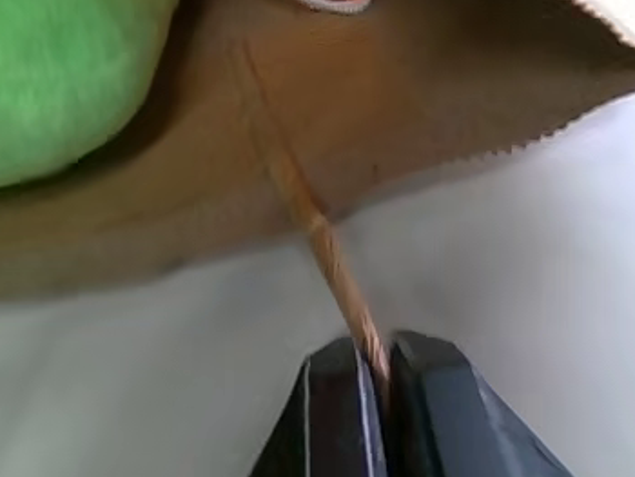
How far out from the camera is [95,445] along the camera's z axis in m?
0.101

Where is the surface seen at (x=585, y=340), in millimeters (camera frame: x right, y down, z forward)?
(40, 15, 107)

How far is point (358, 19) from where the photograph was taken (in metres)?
0.137

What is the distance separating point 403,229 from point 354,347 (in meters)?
0.038

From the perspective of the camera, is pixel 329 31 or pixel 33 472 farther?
pixel 329 31

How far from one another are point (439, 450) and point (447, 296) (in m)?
0.047

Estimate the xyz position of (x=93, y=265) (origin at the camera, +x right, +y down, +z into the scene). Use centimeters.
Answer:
(-3.5, 0.4, 11.1)

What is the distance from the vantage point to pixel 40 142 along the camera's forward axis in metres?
0.114

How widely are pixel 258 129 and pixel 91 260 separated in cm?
3.6

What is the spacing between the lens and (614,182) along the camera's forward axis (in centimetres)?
12.3

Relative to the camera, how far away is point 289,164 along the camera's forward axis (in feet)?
0.390

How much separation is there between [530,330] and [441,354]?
3.3cm

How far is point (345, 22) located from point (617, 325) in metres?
0.072

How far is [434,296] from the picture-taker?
0.365ft

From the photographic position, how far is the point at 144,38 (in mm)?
122

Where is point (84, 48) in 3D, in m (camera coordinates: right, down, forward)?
(-0.036, -0.029, 0.113)

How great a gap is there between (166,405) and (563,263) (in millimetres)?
66

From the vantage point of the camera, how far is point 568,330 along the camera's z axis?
0.353ft

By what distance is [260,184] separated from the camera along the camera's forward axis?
0.117 metres
